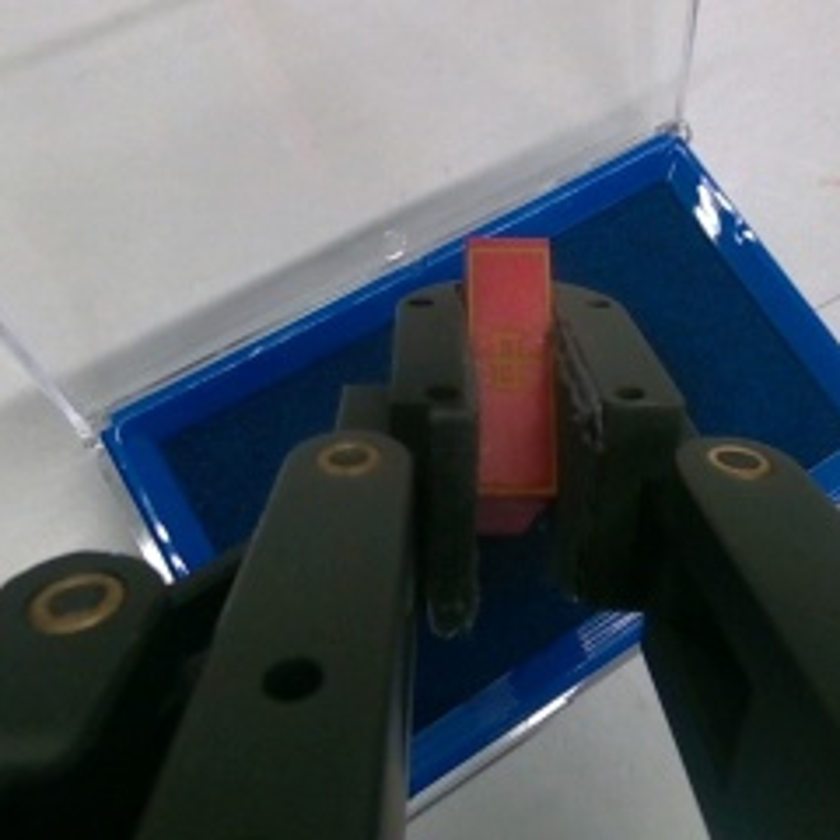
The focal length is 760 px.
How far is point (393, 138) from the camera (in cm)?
17.6
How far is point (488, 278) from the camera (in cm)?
10.9
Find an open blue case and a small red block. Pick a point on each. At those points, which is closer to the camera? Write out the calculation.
Open blue case: at (757, 376), depth ≈ 15.0 cm
Small red block: at (512, 376), depth ≈ 10.5 cm
Compare the depths: 10.5 < 15.0
Closer: small red block
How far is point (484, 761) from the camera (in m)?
0.13
